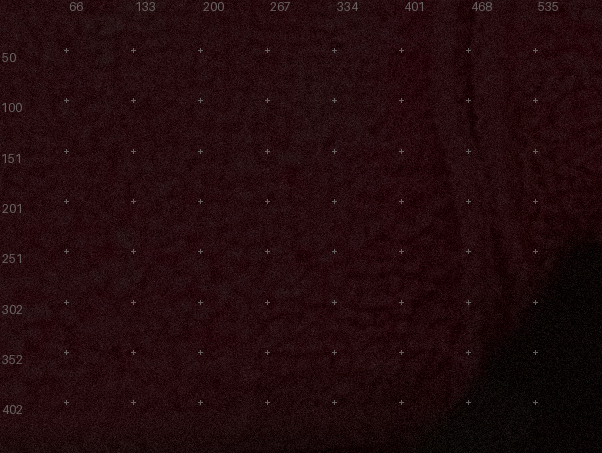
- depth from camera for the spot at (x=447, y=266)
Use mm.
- The depth is 112 mm.
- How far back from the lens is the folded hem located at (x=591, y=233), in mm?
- Roughly 105 mm from the viewpoint.
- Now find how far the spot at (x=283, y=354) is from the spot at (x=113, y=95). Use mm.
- It comes to 37 mm.
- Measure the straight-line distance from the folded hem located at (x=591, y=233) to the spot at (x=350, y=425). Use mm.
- It's about 35 mm.
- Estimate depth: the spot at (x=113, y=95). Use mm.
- Somewhere near 121 mm.
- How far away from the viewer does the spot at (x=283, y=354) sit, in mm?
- The depth is 113 mm.
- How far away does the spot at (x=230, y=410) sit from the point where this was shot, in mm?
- That's 113 mm.
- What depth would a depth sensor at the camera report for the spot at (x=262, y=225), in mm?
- The camera is 116 mm from the spot at (x=262, y=225).
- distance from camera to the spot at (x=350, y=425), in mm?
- The camera is 112 mm from the spot at (x=350, y=425).
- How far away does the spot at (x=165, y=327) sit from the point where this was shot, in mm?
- 115 mm or so.
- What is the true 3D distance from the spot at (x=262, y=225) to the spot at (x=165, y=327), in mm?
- That's roughly 15 mm.
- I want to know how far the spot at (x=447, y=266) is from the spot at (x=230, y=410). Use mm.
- Approximately 29 mm.
